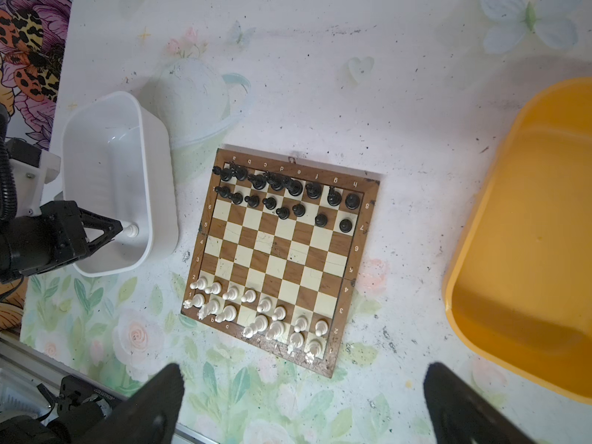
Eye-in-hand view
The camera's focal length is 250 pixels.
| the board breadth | 23.8 cm. |
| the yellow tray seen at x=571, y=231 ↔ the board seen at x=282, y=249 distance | 32.0 cm. |
